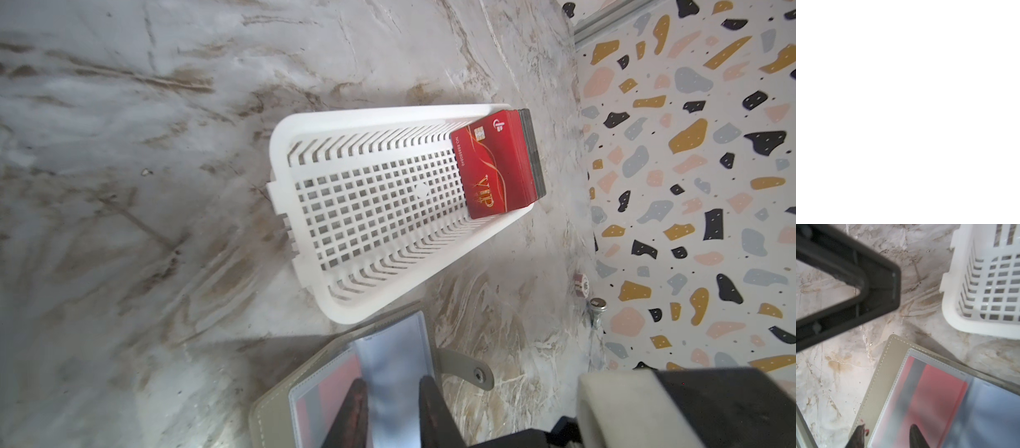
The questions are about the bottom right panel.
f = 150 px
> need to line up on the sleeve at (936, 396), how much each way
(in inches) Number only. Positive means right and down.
(1.6, -0.1)
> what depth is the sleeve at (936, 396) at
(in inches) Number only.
4.8
